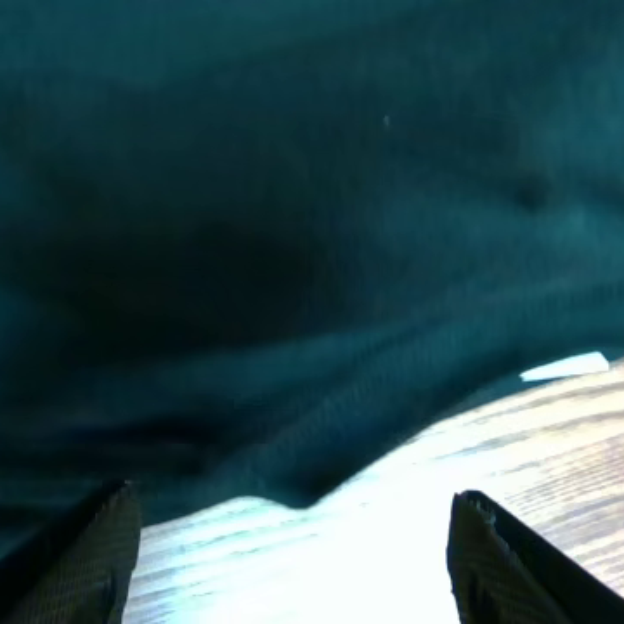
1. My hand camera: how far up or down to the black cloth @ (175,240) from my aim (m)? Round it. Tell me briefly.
The black cloth @ (175,240) is 0.02 m up.
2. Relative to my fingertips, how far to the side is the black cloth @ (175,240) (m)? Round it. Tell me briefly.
It comes to 0.03 m left.
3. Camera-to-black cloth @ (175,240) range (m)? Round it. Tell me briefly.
Around 0.16 m.
